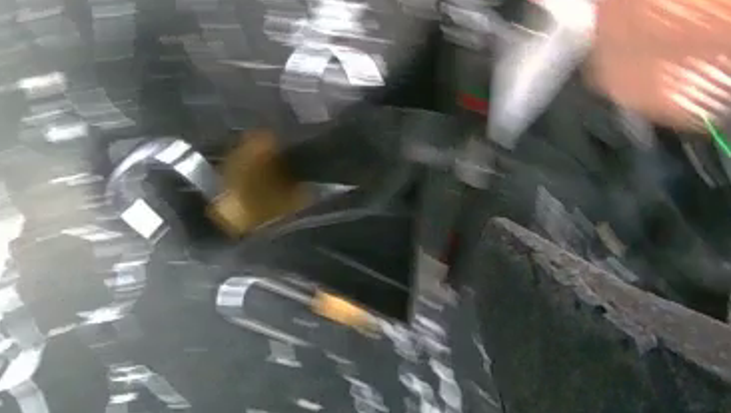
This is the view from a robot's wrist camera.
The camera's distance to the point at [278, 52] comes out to 42.5 cm.
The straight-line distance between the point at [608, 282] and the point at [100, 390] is 30.1 cm.
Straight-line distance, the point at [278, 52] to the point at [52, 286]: 16.0 cm.
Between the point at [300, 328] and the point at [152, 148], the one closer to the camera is the point at [152, 148].
